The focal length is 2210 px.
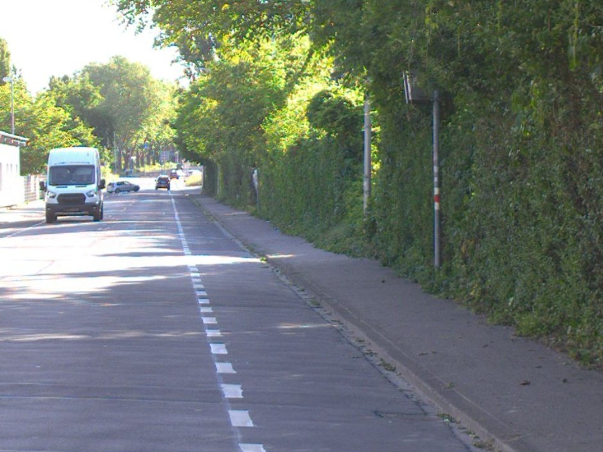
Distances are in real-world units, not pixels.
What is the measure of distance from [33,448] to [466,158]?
18521 mm

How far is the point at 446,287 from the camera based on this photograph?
26.8 m

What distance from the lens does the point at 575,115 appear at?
19665mm

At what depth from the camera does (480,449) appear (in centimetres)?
1247

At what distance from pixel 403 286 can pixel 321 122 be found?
109 feet

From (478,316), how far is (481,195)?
6485 mm

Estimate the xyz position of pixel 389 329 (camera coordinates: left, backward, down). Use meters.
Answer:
(-0.85, -21.54, 1.00)

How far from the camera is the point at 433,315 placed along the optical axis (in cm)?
2202

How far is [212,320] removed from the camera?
21.6m

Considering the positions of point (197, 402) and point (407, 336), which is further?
point (407, 336)

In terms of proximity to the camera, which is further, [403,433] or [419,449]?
[403,433]

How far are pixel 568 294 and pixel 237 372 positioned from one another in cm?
516

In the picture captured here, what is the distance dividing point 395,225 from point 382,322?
16.4 meters

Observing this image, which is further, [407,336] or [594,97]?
[407,336]

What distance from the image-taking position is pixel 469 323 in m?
21.2

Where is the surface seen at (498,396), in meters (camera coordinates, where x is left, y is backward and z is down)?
(-1.33, -15.04, 1.15)

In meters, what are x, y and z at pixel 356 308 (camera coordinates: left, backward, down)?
(-0.63, -25.27, 0.93)

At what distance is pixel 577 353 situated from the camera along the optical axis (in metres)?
17.7

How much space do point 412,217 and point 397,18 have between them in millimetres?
11381

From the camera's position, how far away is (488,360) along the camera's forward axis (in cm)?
1759

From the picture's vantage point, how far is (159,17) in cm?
3520

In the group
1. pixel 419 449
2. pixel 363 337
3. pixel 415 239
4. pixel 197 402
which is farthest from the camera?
pixel 415 239

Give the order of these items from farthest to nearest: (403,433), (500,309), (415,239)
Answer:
1. (415,239)
2. (500,309)
3. (403,433)
